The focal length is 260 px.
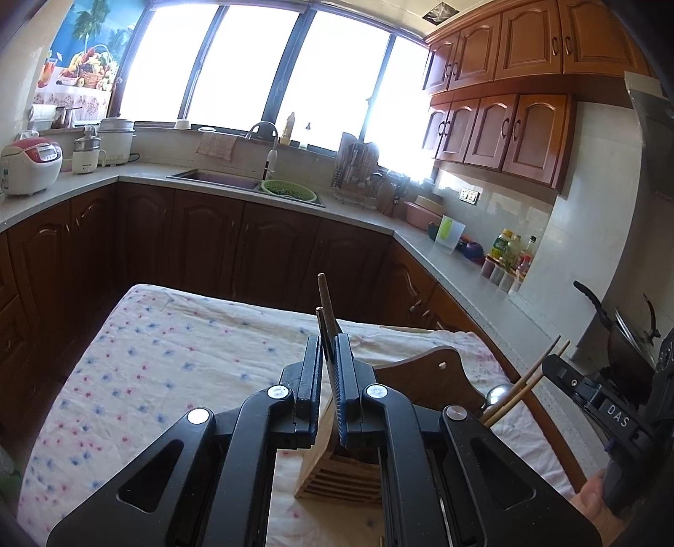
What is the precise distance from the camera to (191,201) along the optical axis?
1.036 metres

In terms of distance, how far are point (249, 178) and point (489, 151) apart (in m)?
1.299

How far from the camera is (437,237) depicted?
46.12 inches

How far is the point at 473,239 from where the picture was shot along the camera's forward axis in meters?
1.336

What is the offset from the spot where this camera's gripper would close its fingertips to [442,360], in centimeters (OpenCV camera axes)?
(9.0, 2.9, 4.6)

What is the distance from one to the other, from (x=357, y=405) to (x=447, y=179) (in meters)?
2.009

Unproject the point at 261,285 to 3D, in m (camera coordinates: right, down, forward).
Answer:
(-0.315, 0.044, 1.278)

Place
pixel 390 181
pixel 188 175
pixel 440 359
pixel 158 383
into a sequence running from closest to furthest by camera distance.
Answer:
1. pixel 440 359
2. pixel 158 383
3. pixel 188 175
4. pixel 390 181

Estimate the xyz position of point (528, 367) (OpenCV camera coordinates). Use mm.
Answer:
(447, 200, 412)

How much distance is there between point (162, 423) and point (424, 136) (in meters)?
1.917

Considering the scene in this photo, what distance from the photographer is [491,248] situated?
3.849 ft

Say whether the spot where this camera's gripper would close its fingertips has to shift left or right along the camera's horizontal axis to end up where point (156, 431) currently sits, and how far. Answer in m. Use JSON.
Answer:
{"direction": "left", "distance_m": 0.179}

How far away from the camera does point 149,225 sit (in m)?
1.047

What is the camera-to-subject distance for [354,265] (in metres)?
1.282

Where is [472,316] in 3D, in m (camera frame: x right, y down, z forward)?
(0.407, 0.110, 0.628)

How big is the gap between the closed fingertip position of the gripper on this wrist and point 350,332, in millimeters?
342

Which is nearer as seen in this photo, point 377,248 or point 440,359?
point 440,359

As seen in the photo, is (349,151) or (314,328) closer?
(314,328)

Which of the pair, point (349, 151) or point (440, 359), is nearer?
point (440, 359)

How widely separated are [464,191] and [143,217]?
74.34 inches

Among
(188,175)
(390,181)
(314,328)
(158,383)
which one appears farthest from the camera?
(390,181)

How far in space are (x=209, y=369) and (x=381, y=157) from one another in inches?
71.82

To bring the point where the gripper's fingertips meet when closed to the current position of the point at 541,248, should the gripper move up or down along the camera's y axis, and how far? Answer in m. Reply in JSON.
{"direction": "up", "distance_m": 0.136}

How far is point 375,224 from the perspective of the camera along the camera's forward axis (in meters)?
1.220

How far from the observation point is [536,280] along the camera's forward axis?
0.698 meters

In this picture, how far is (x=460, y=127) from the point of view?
3.752 ft

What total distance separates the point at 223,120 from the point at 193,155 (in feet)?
1.174
